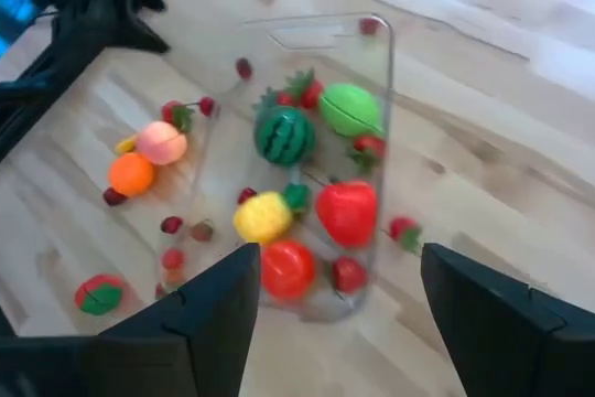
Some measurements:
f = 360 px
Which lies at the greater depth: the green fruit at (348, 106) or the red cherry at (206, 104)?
red cherry
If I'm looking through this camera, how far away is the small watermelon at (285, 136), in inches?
13.7
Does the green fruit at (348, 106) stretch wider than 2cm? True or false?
true
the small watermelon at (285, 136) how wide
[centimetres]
5.9
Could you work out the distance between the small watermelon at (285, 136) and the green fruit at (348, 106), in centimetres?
6.8
